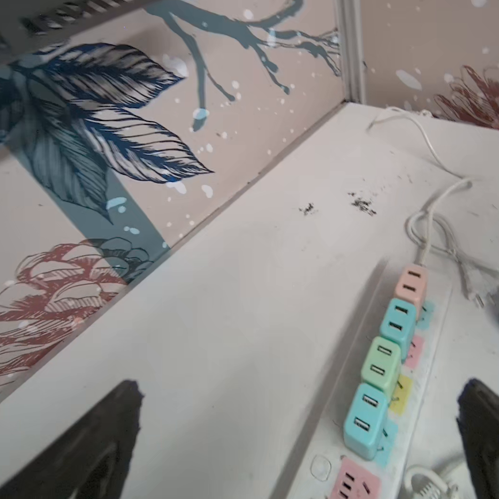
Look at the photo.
Ranking the teal plug at (399,321) and the blue square socket block at (364,422) by distance from the camera, which comes out farther? Answer in JSON. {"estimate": "teal plug"}
The blue square socket block at (364,422) width (centimeters)? Answer in JSON. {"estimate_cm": 2.8}
Along the viewing direction, how far away is the long white power strip at (326,452) (centimeters)? Answer in JSON. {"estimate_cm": 28.2}
